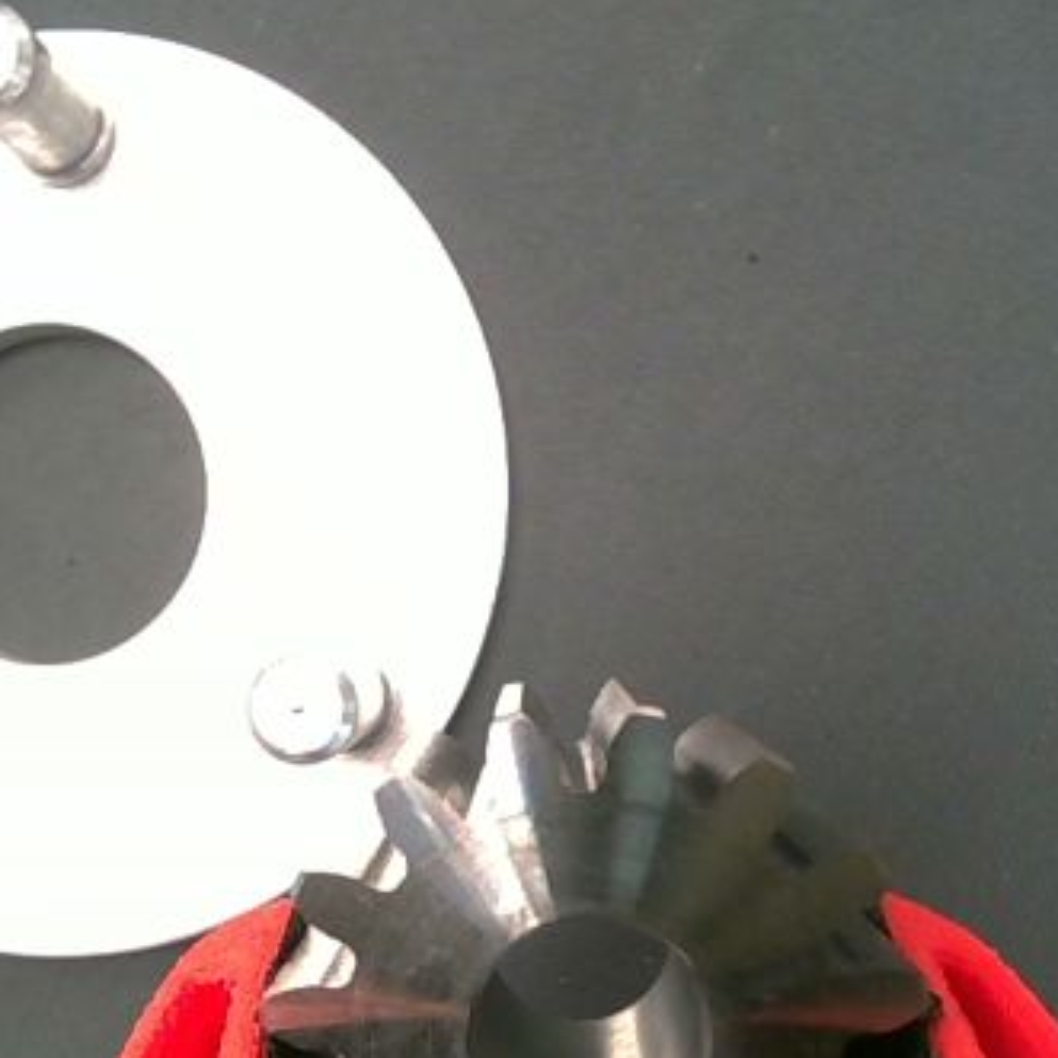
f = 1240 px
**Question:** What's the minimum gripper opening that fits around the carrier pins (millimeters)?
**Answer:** 13 mm

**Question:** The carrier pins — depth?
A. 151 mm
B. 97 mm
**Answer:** A

